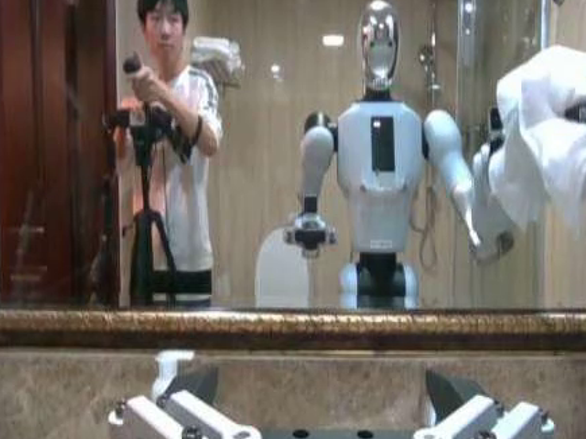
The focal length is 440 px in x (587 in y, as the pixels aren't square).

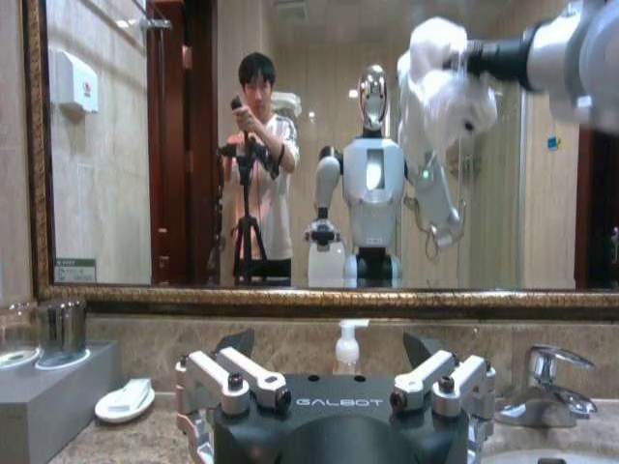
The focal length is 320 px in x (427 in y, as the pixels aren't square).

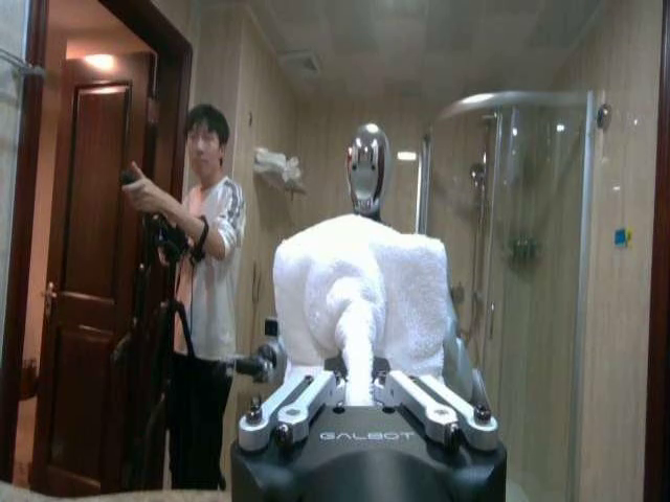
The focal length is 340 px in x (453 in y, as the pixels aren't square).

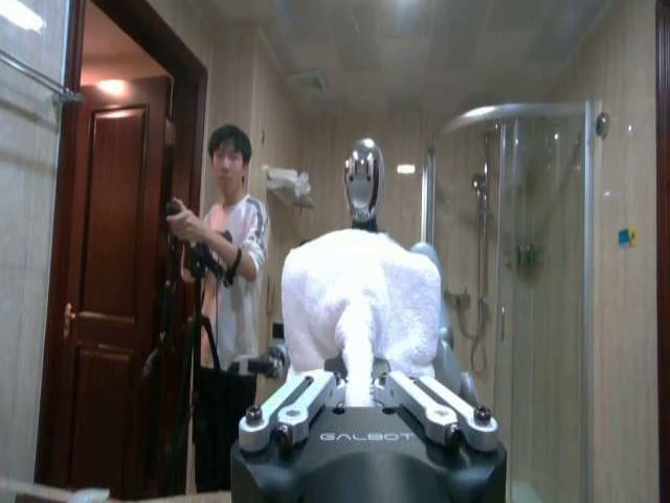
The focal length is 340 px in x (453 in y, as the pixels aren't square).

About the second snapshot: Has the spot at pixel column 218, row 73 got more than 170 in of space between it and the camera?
nope

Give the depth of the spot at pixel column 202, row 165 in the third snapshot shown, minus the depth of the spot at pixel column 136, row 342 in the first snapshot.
43.9 in

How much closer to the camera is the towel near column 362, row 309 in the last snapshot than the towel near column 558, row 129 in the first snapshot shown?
4.5 in

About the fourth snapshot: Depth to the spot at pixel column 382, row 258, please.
~9.5 in

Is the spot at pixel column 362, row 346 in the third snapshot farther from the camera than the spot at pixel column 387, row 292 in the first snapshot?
nope

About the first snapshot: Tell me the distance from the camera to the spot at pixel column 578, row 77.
~12.8 in

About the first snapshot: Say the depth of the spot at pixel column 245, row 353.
~13.6 in

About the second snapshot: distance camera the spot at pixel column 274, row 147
~27.6 in

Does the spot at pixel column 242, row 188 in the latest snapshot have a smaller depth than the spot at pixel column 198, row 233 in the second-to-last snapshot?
nope

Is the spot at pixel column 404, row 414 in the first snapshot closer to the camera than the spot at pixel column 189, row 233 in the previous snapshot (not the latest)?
yep

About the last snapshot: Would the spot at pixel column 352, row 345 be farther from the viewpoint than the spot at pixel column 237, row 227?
nope

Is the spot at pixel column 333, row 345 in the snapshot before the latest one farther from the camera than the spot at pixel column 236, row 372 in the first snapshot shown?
nope

